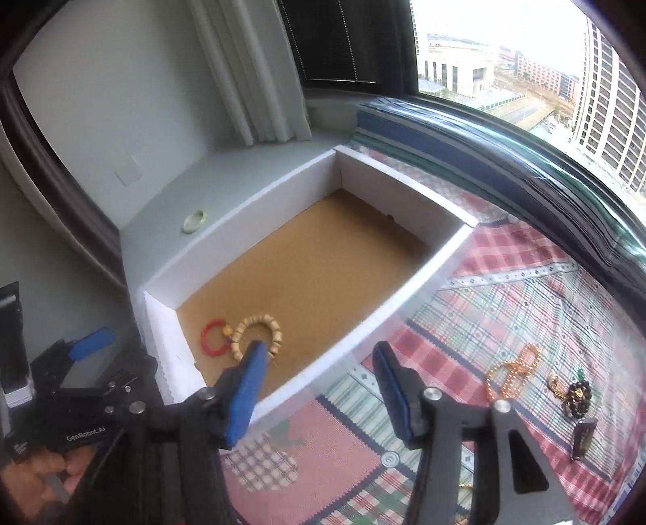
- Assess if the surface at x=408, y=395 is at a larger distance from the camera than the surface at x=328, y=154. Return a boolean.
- false
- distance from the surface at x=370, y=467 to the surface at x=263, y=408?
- I get 16.4 centimeters.
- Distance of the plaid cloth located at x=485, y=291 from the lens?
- 33.2 centimeters.
